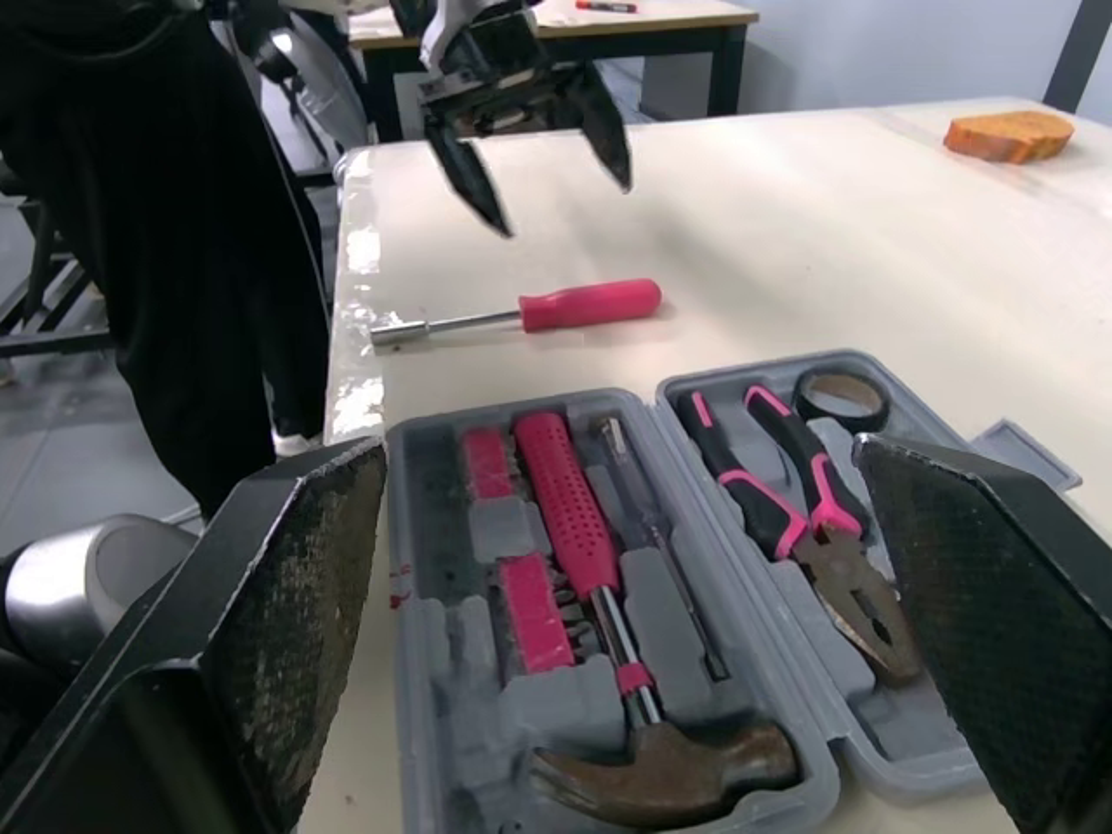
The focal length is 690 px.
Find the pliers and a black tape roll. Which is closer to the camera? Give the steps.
Pliers: pixel (824, 542), depth ≈ 25.4 cm
Black tape roll: pixel (852, 398), depth ≈ 32.1 cm
Comparison: 25.4 < 32.1
Answer: pliers
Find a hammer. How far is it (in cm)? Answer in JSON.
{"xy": [678, 782], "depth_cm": 18.9}
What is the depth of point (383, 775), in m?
0.207
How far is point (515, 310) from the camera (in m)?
0.411
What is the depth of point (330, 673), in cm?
7.6
